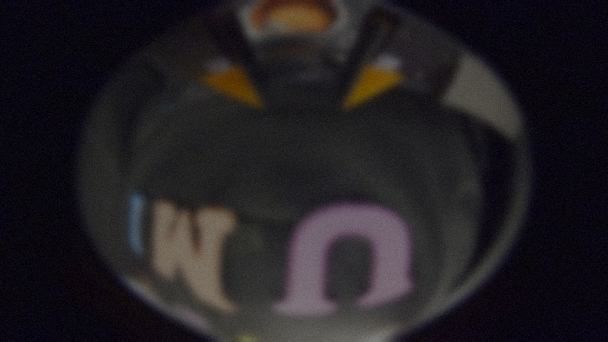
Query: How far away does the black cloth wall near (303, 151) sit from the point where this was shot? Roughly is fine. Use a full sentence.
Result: As far as I can tell, the black cloth wall near (303, 151) is 36 centimetres from the camera.
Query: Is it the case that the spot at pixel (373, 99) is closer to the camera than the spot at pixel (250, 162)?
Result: No
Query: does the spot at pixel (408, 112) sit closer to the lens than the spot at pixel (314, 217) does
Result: No
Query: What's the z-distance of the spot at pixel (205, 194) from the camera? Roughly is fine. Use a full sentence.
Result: Seen from the camera, the spot at pixel (205, 194) lies at a depth of 30 centimetres.
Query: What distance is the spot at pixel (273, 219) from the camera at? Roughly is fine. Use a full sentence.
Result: The spot at pixel (273, 219) is at a depth of 27 centimetres.
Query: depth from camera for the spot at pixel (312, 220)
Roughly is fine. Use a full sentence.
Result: In camera coordinates, the spot at pixel (312, 220) has a depth of 27 centimetres.
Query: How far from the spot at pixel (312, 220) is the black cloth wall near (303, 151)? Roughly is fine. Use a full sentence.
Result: The direct distance between the black cloth wall near (303, 151) and the spot at pixel (312, 220) works out to 18 centimetres.
